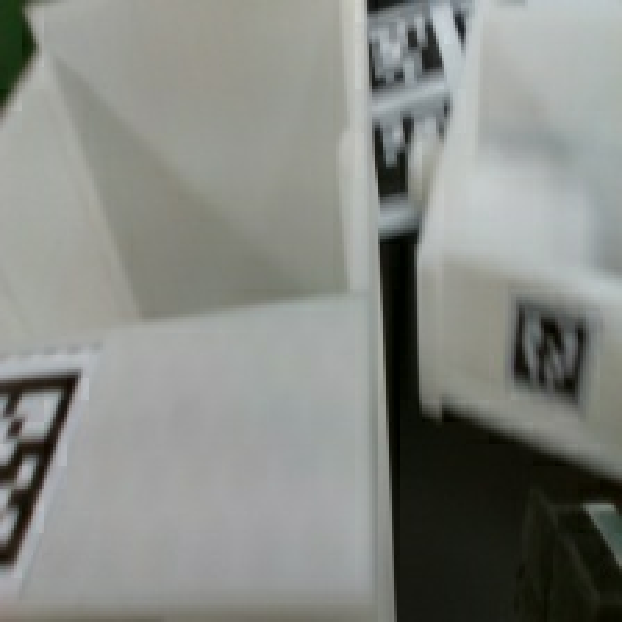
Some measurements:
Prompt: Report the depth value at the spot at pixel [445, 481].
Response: 15.9 cm

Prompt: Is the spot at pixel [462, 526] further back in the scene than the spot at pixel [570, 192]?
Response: no

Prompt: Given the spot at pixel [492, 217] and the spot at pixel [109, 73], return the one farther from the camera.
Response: the spot at pixel [492, 217]

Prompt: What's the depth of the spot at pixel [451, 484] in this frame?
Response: 15.9 cm

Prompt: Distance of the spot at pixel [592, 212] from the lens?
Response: 19.6 cm

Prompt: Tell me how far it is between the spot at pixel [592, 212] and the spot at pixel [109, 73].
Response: 20.0 cm

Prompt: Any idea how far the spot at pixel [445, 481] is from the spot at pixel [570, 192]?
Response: 10.6 cm

